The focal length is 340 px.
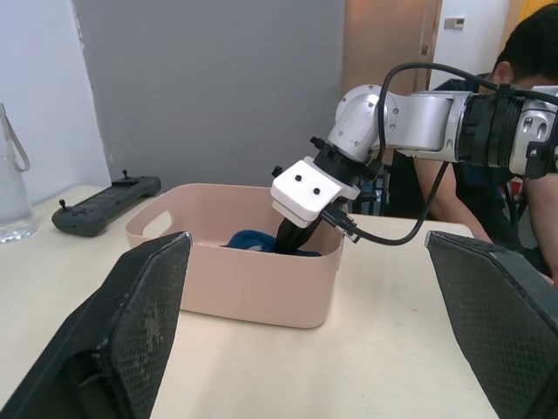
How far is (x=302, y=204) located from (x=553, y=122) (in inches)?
7.52

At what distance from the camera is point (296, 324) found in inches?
13.84

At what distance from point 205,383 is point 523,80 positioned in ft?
3.038

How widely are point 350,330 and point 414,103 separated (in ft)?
0.753

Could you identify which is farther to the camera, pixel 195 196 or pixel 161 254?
pixel 195 196

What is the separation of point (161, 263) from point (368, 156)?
270 millimetres

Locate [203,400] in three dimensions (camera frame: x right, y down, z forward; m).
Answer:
(-0.064, 0.162, 0.289)

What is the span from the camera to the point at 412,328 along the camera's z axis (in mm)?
355

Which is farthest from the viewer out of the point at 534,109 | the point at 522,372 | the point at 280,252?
the point at 280,252

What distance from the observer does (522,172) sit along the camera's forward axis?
0.262m

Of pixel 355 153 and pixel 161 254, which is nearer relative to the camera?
pixel 161 254

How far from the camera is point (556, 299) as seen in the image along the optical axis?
0.062m

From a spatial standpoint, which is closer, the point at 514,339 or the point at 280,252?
the point at 514,339

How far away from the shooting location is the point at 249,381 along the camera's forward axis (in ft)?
0.995

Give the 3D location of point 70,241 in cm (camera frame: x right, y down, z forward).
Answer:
(-33.3, 5.2, 54.3)

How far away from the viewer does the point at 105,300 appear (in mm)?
63

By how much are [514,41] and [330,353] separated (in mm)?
884

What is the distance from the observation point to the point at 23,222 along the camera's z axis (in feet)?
1.809

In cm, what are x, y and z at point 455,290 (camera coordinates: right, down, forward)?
(4.5, 2.1, 8.6)

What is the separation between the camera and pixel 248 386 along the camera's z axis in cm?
30.0

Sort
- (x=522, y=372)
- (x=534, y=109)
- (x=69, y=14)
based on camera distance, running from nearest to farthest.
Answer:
(x=522, y=372) → (x=534, y=109) → (x=69, y=14)

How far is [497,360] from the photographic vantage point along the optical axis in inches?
2.77
